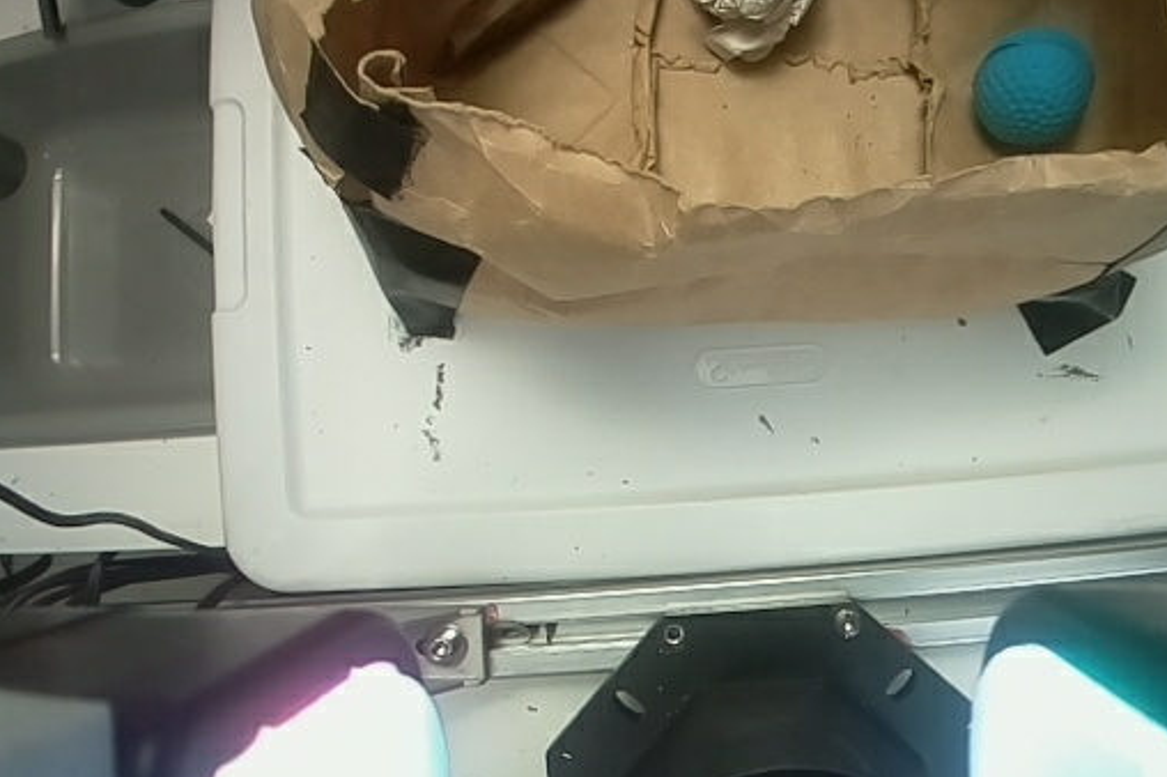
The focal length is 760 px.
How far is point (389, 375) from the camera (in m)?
0.269
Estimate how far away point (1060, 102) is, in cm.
24.9
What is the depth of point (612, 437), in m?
0.269
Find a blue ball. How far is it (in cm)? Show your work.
Position in the image: (1037, 77)
Endpoints: (975, 89), (1092, 89)
Span in pixels = 1092 − 975 = 117 px
Physical span ≈ 3.9 cm
Distance = focal length × physical span ÷ span in pixels = 760 × 3.9 ÷ 117 = 25.3 cm
